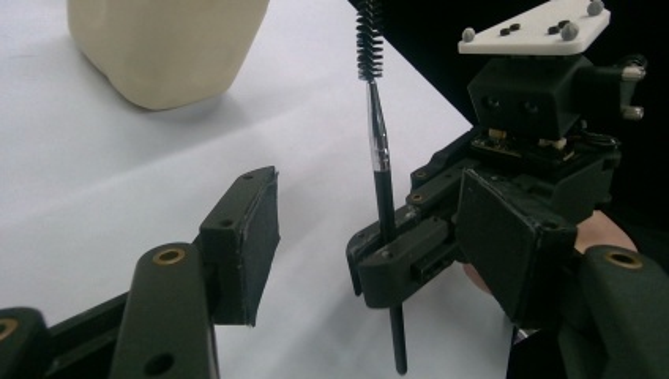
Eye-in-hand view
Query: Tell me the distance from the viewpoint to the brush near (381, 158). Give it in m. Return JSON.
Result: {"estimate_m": 0.128}
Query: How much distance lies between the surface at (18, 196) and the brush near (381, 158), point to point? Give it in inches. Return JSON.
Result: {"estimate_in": 6.4}
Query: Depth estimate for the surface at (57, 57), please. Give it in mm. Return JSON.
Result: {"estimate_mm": 199}
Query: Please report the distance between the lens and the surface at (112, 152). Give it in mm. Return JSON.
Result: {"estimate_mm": 187}
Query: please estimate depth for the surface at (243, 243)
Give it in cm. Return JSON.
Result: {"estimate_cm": 7.3}
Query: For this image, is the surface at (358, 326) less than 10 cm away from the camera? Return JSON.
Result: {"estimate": false}
